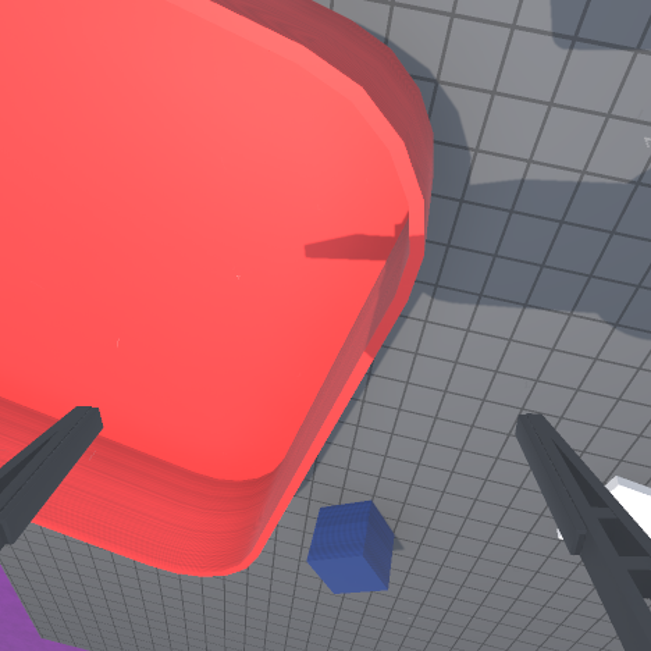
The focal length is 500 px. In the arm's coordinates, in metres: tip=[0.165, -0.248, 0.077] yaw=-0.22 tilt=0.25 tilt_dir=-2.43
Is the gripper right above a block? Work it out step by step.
Block: pixel (352, 548)
Spot straight below the gripper: (376, 210)
Error right in the image ≈ -0.002 m
Error up in the image ≈ -0.196 m
Image right, in the arm's axes = (cos(yaw), sin(yaw)) = (cos(-0.22), sin(-0.22)) = (0.976, -0.218)
Image up, in the arm's axes = (-sin(yaw), cos(yaw)) = (0.218, 0.976)
Move = error right × image right + error up × image up = -0.002 × (0.976, -0.218) + (-0.196) × (0.218, 0.976) = (-0.045, -0.191) m
New position = tip + move = (0.165, -0.248) + (-0.045, -0.191) = (0.120, -0.439) m
Distance to move = √((-0.045)² + (-0.191)²) = 0.196 m
Lined up (within 0.02 m)? 0.196 ≥ 0.02, so no
